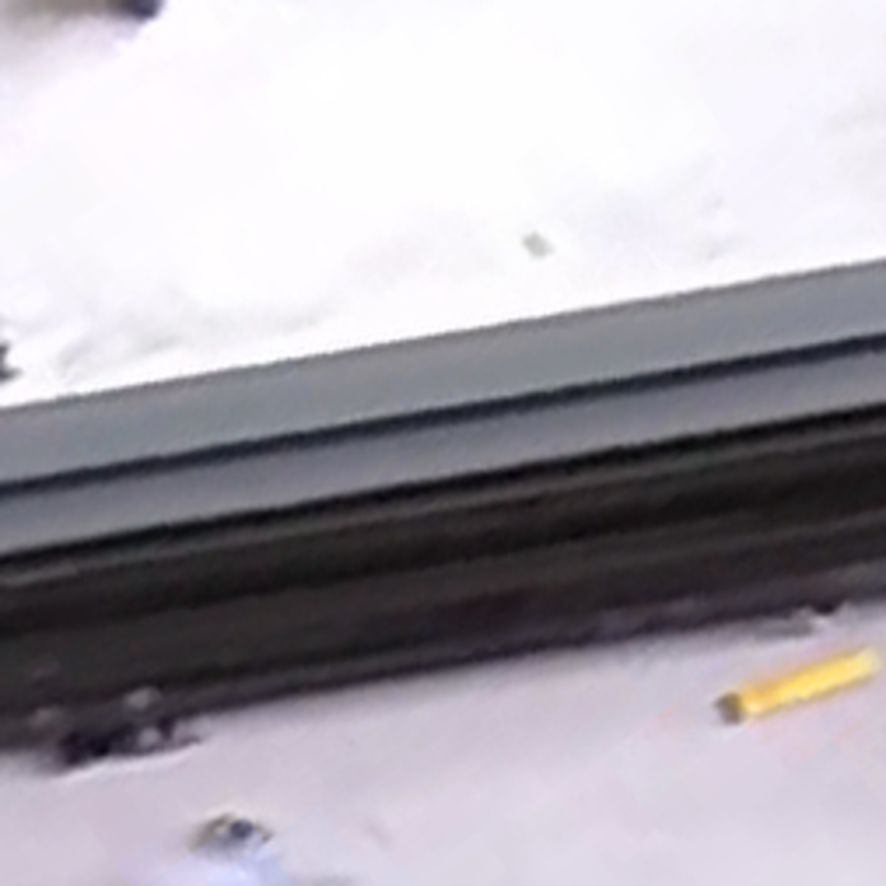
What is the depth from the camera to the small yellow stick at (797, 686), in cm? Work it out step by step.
Edges: (717, 716), (878, 659)
Physical size across the line of sight ≈ 4.3 cm
Size in pixels = √((878 - 717)² + (716 - 659)²) = 171 px
Focal length ≈ 2500 px
Distance = focal length × physical size / size in pixels = 2500 × 4.3 / 171 = 62.9 cm
